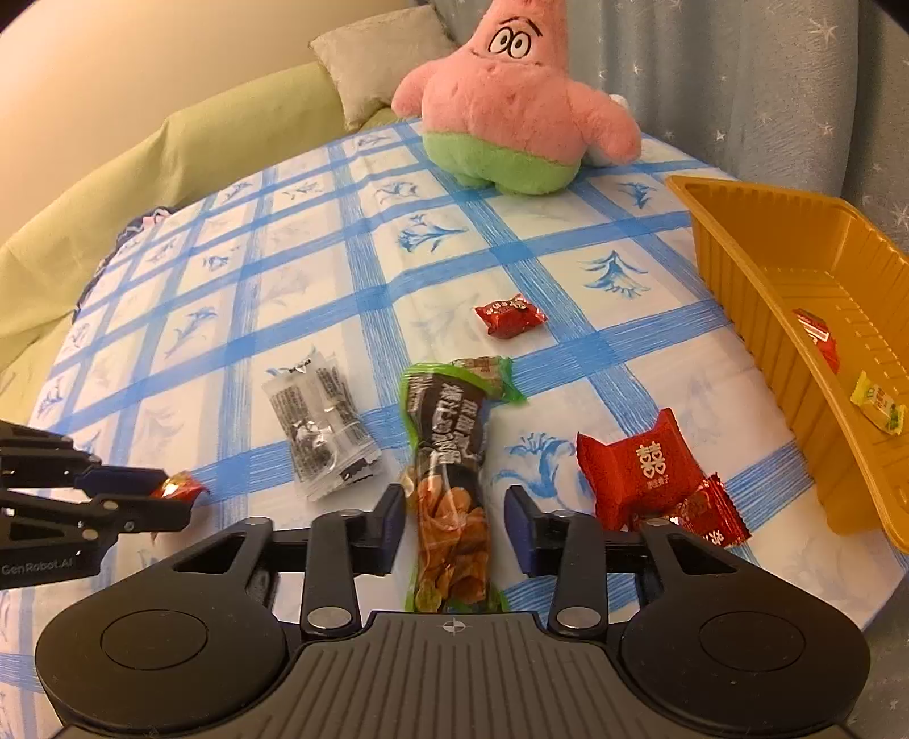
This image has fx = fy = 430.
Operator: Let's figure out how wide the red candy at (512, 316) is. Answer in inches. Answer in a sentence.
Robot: A grasp on the red candy at (512, 316) requires a jaw opening of about 0.8 inches.
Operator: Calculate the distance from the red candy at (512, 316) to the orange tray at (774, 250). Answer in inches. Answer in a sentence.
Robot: distance from the red candy at (512, 316) to the orange tray at (774, 250) is roughly 9.4 inches
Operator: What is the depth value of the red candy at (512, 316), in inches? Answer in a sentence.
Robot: Looking through the camera, the red candy at (512, 316) is about 9.5 inches away.
